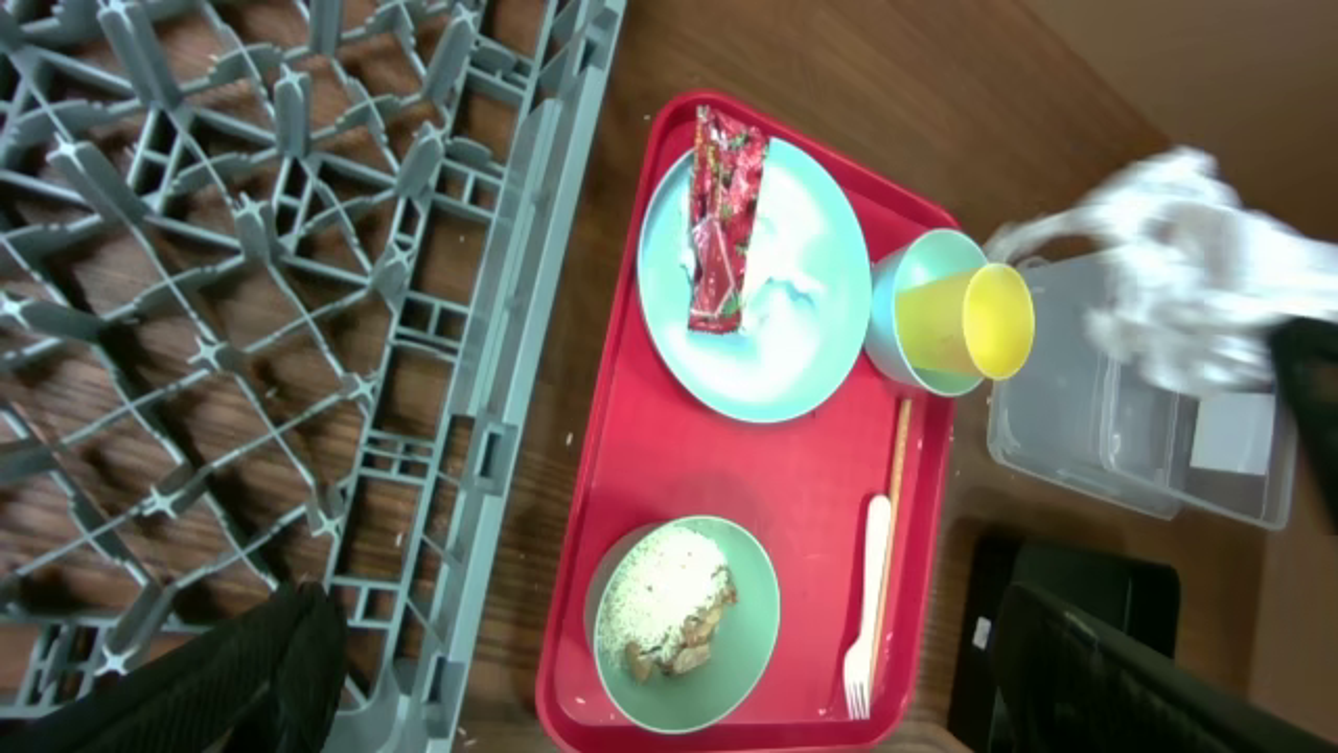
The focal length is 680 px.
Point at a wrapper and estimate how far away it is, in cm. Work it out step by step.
Pixel: (724, 220)
Opposite edges: (715, 333), (731, 118)
Size in pixels = sqrt((731 - 715)^2 + (333 - 118)^2) = 216 px
Physical size: about 13.3 cm
Depth = focal length * physical size / size in pixels = 680 * 13.3 / 216 = 41.9 cm
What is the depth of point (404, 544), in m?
0.349
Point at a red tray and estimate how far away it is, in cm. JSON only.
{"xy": [626, 482], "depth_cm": 41.1}
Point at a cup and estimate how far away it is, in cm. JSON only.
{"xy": [983, 321], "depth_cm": 43.9}
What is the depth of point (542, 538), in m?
0.386
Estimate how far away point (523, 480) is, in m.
0.381
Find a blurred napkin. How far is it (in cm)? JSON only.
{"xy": [1171, 264], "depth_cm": 26.8}
